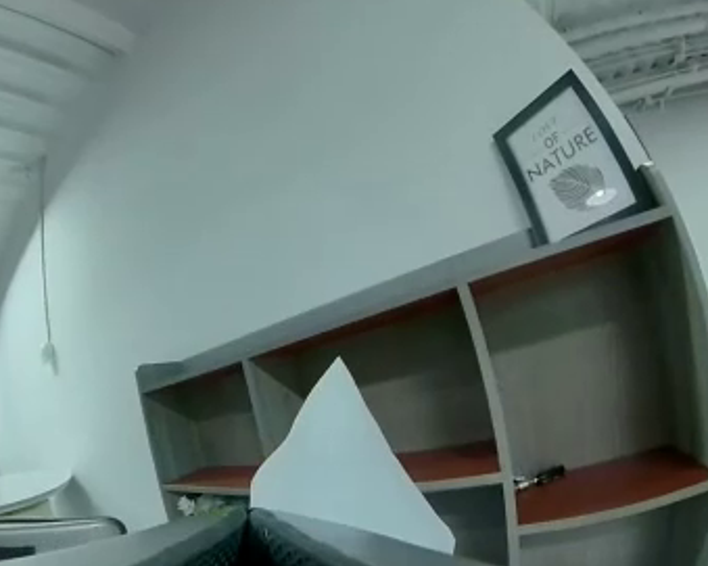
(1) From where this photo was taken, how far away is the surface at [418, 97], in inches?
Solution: Roughly 21.4 in
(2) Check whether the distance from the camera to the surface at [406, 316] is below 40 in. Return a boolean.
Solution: True
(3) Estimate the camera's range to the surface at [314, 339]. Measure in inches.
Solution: Roughly 17.6 in
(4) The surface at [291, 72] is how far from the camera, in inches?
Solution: Roughly 25.6 in
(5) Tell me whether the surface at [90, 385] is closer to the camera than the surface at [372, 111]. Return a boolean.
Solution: False
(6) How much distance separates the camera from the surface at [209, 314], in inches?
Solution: Roughly 25.1 in
